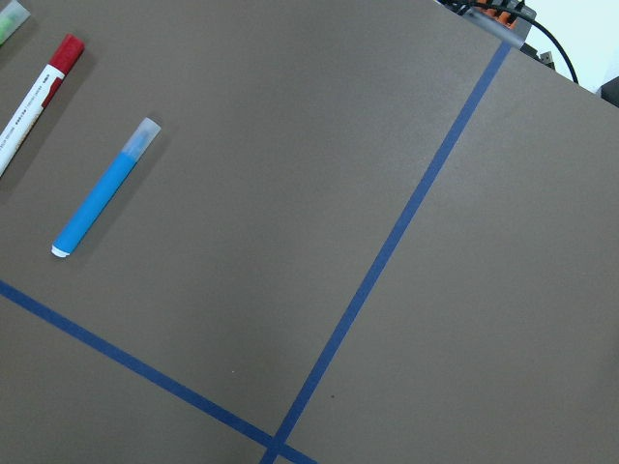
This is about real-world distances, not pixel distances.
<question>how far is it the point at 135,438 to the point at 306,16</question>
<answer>about 0.382 m</answer>
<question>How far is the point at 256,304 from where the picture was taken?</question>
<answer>about 0.372 m</answer>
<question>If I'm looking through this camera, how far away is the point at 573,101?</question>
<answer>about 0.397 m</answer>
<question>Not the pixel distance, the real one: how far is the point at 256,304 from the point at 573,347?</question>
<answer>about 0.272 m</answer>
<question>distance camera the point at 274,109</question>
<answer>about 0.384 m</answer>
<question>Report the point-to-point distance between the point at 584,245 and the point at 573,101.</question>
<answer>about 0.129 m</answer>
